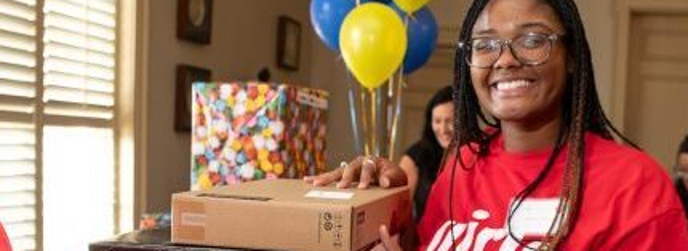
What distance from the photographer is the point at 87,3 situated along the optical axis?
105 inches

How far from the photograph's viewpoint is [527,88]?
1.04 meters

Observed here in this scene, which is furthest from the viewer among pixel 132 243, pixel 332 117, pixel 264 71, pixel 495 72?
pixel 332 117

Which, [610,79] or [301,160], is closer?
[301,160]

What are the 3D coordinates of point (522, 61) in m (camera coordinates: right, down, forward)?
(0.25, -0.09, 1.02)

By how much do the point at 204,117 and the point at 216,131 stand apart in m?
0.05

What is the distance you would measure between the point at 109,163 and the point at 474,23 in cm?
213

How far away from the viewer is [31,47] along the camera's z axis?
7.78ft

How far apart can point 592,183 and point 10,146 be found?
1.90 meters

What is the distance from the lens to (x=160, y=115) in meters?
3.14

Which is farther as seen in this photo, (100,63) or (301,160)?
(100,63)

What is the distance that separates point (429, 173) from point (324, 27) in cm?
66

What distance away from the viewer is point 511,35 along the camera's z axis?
1039mm

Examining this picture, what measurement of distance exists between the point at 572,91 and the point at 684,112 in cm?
415

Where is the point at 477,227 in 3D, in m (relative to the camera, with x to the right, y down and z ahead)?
(0.20, 0.15, 1.07)

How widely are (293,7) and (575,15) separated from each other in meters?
3.72

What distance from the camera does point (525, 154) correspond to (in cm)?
111

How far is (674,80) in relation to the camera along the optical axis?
4760 millimetres

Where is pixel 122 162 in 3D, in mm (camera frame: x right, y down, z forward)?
(-883, 147, 2971)

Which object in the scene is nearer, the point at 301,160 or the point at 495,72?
the point at 495,72

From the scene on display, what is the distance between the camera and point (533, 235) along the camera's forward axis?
39.0 inches

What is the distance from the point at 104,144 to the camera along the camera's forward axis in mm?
2868

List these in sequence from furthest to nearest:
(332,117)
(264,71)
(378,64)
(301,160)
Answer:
1. (332,117)
2. (264,71)
3. (378,64)
4. (301,160)
